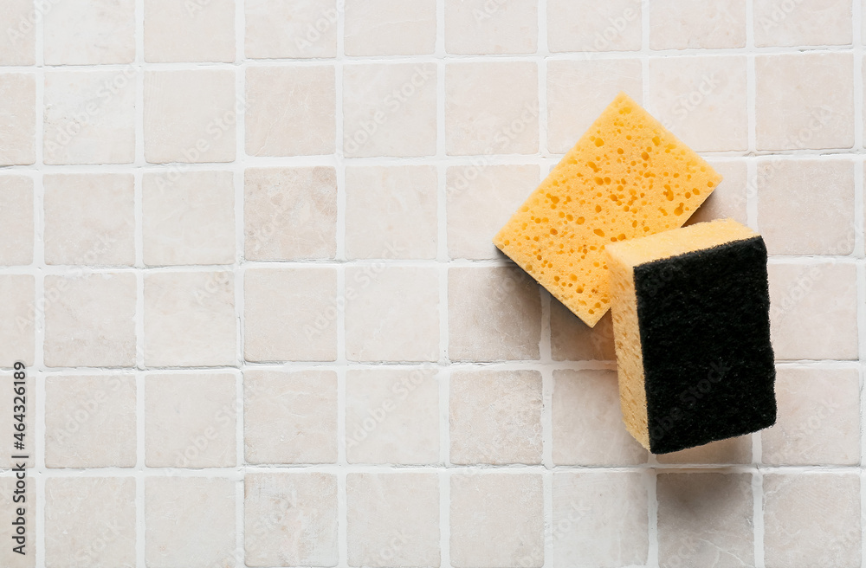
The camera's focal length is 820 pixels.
Width-wise, the cream colored tile seen at (701, 100) comes in at 0.050 metres.
In camera coordinates, the cream colored tile seen at (701, 100) has a depth of 0.404 metres.
The longest visible dimension of the yellow sponge seen at (604, 203) is 0.093 metres.
From the image, the width of the yellow sponge seen at (604, 203) is estimated at 0.052 metres.
At full length, the sponge with black scouring pad seen at (693, 335) measures close to 0.097 metres.
The sponge with black scouring pad seen at (693, 335) measures 0.069 metres across.
Measured from the camera, the sponge with black scouring pad seen at (693, 335) is 0.364 metres away.
